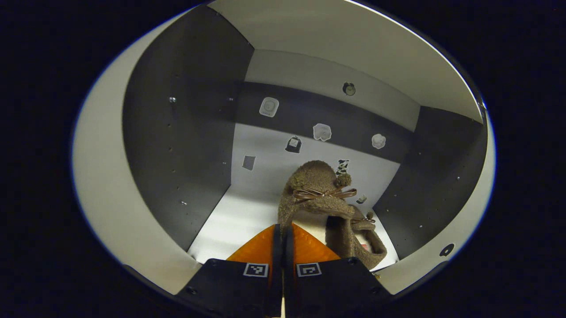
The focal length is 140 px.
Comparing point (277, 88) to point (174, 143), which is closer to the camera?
point (174, 143)

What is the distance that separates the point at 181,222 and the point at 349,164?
0.451 meters

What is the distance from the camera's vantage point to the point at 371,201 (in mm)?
459

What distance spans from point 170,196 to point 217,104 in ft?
0.644

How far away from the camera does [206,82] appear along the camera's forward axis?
160 millimetres

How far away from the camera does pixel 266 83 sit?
0.305 metres

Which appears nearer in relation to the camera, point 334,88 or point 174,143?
point 174,143

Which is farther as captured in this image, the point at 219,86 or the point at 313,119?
the point at 313,119

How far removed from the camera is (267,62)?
279 millimetres

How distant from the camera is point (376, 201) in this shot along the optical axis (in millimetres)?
460

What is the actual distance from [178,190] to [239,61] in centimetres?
30.9

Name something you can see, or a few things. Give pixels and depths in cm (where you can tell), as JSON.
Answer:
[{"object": "brown fuzzy shoe", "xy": [315, 187]}, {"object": "shoe cabinet", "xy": [177, 145], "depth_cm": 15.0}, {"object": "white shelf", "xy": [230, 221], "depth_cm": 30.8}]

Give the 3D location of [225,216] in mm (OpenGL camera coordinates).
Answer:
(-147, -162, -318)

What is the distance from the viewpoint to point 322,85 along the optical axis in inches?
11.79

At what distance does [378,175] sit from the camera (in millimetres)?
409

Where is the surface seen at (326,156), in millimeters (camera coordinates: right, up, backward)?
(125, 15, -385)

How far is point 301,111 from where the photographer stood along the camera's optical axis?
33.3 centimetres
